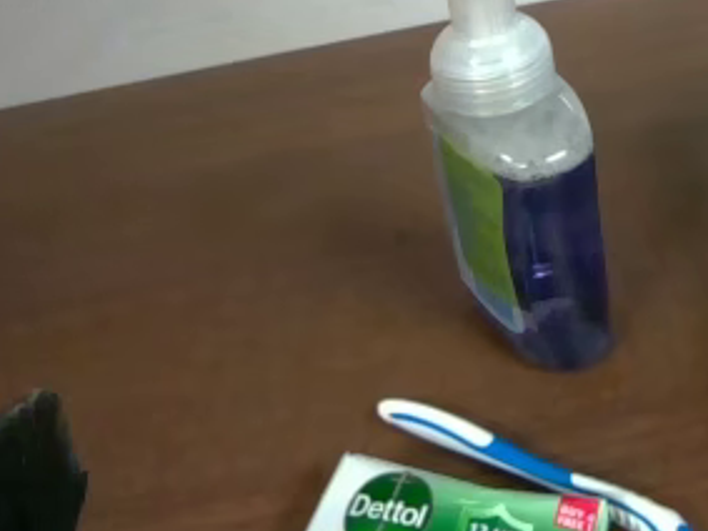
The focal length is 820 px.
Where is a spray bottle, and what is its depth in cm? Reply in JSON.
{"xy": [514, 144], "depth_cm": 26.3}
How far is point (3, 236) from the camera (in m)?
0.48
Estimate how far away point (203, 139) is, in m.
0.54
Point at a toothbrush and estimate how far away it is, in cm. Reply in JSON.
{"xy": [419, 419], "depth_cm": 29.6}
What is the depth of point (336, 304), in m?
0.38
